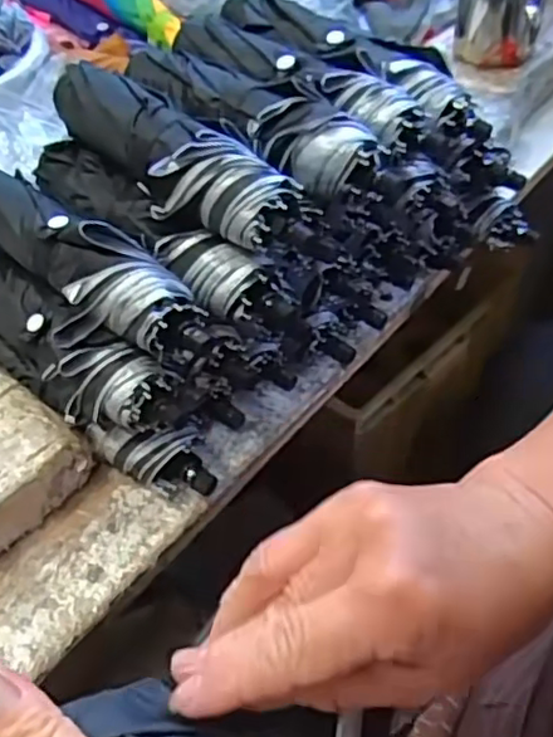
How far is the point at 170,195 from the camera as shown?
1.352 ft

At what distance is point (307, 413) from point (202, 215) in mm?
167

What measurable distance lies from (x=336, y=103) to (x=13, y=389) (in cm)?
27.4

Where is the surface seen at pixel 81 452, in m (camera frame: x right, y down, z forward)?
(-0.121, 0.052, 0.442)

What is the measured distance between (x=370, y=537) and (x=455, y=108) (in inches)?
13.63

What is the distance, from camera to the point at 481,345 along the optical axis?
1.19m

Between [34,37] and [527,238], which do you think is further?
[34,37]

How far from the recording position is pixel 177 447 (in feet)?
1.42

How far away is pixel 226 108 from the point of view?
0.45 meters

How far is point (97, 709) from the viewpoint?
0.753ft

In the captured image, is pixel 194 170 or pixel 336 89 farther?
pixel 336 89

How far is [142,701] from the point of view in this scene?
0.24 metres

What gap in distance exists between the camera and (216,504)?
462 mm

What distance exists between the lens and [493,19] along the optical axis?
840 millimetres

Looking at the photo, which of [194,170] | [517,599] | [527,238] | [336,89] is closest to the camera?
[517,599]

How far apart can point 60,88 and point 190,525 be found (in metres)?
0.30

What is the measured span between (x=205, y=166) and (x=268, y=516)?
70.8 cm

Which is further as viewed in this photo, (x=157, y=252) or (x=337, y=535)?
(x=157, y=252)

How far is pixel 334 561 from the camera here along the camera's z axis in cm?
23.4

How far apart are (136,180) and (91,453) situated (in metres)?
0.17

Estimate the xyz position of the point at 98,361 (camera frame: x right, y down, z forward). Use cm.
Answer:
(-10.4, -0.4, 41.4)

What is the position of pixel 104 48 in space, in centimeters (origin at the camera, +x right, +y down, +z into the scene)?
(-18.0, -33.6, 74.0)

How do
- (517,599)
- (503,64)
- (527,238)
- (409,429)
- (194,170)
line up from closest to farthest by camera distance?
1. (517,599)
2. (194,170)
3. (527,238)
4. (503,64)
5. (409,429)
